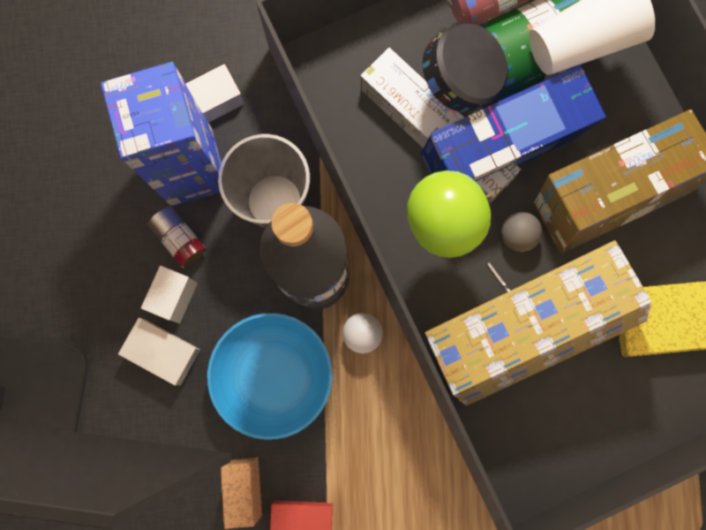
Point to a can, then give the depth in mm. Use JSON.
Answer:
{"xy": [465, 67], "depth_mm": 802}

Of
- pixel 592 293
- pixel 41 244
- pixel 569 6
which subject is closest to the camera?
pixel 592 293

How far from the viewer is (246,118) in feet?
3.073

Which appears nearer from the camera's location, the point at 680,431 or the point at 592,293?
the point at 592,293

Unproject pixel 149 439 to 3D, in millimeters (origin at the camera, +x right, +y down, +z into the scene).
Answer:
(-220, 189, 885)

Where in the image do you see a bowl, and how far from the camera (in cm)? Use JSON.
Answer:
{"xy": [269, 376], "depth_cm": 88.9}

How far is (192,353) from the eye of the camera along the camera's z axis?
0.873m

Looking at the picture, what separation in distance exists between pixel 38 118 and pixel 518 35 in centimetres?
54.6

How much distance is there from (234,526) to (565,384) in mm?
378

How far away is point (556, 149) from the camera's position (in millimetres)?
924

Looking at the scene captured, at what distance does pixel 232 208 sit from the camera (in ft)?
2.668

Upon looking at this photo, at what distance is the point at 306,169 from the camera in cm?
81.8

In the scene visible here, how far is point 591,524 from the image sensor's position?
751 millimetres

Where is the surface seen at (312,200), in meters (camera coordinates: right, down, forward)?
(-0.045, -0.072, 0.922)

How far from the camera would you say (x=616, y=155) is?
82.4cm

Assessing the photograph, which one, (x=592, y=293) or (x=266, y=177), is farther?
(x=266, y=177)

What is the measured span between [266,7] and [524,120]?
0.290 meters

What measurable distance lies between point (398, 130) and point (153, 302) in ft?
1.090

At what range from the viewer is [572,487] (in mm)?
869
